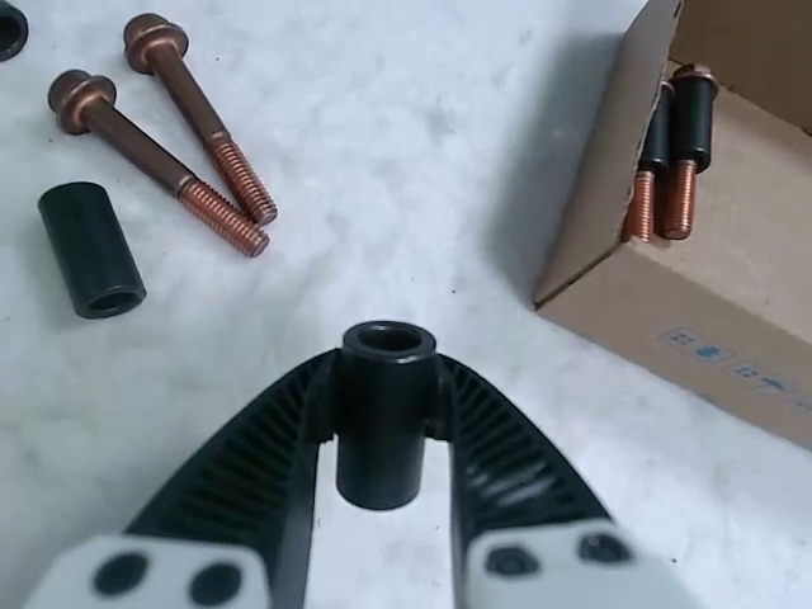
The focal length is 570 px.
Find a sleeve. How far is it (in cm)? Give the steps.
Location: (383, 420)
Endpoints: (392, 321), (392, 509)
Size in the image = 509 − 321 = 188 px
Real size ≈ 4.0 cm
Depth = focal length × real size ÷ size in the image = 570 × 4.0 ÷ 188 = 12.1 cm
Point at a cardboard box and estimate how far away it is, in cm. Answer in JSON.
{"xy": [660, 306], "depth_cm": 14.3}
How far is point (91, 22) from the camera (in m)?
0.197
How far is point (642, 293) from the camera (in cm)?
14.2
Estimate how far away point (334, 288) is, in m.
0.170
